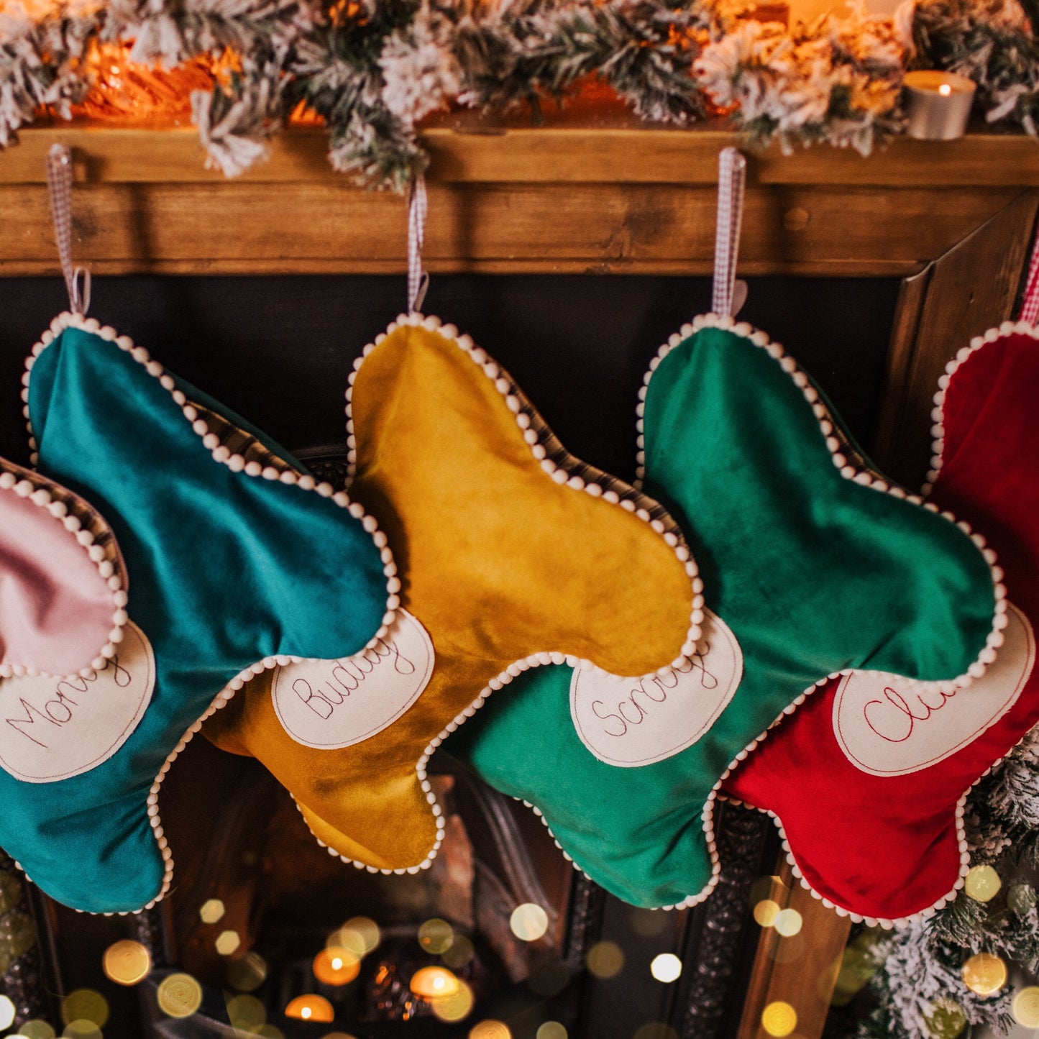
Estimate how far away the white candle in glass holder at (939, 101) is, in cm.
63.4
